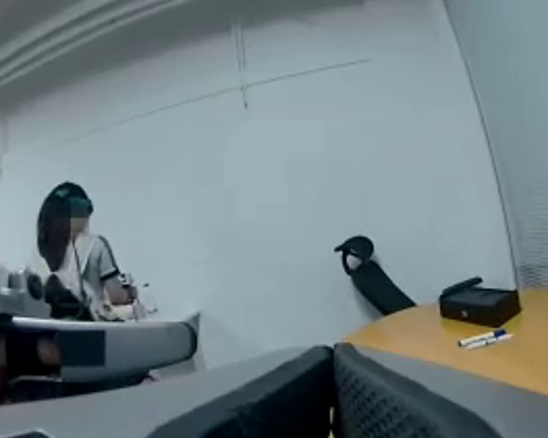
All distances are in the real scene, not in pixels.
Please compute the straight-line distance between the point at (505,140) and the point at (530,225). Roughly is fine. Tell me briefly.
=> Estimated: 0.5m.
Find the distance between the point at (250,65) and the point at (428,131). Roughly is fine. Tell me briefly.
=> Roughly 1.4m.
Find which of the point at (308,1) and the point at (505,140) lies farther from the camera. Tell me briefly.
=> It's the point at (308,1).
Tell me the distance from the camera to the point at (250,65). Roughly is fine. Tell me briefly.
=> The point at (250,65) sits about 2.3m away.
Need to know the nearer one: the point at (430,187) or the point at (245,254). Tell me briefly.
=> That would be the point at (430,187).
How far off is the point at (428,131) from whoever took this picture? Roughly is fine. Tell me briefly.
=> About 1.9m from the camera.
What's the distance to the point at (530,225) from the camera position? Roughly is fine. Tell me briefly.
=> The point at (530,225) sits about 1.3m away.
